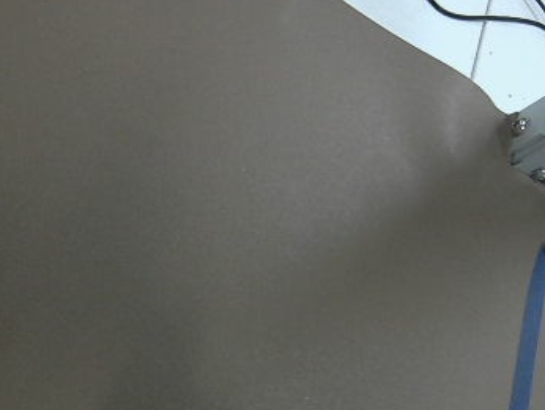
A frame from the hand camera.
[request] Camera-to-point (x=188, y=354) range?
[reply] The distance from the camera to point (x=188, y=354) comes out to 23.9 centimeters.
[request] How far back from the lens is point (x=482, y=18)?
[reply] From the viewpoint of this photo, point (x=482, y=18) is 56.1 centimeters away.
[request] Which one's nearer, point (x=537, y=103) or point (x=404, y=279)?
[reply] Between point (x=404, y=279) and point (x=537, y=103), the nearer to the camera turns out to be point (x=404, y=279).
